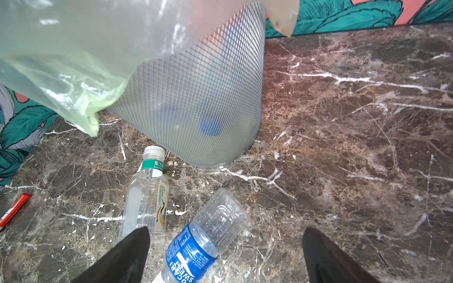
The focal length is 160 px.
Tool tip up/down in camera frame to the blue-labelled bottle at <196, 250>	down
the blue-labelled bottle at <196, 250> left/right from fingers (inches)	left 1.4
the blue-labelled bottle at <196, 250> ahead of fingertips along the approach axis (inches)	2.7
